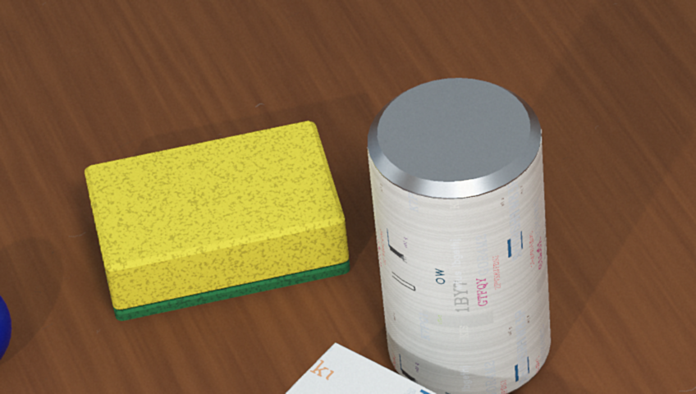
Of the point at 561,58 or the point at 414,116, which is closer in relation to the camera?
the point at 414,116

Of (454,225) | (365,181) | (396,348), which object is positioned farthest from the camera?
(365,181)

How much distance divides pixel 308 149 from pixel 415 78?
96mm

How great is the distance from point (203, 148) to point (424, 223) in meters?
0.173

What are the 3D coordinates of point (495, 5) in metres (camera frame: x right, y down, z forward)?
(0.068, -0.089, 1.307)

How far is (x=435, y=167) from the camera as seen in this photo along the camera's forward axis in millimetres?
1055

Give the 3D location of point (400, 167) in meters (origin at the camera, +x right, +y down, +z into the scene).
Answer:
(0.019, -0.011, 1.056)

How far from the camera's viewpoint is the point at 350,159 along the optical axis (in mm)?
1240

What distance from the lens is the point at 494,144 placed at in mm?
1061

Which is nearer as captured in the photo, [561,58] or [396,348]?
[396,348]

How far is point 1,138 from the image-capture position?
126.9cm

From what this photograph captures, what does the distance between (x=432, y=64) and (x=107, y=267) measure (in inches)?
8.01

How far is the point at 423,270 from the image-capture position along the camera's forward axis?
1079 millimetres

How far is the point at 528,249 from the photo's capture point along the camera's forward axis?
1.084 m

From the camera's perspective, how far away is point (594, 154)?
1230 mm

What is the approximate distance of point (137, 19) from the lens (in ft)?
4.333

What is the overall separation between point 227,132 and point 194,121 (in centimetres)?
1.8
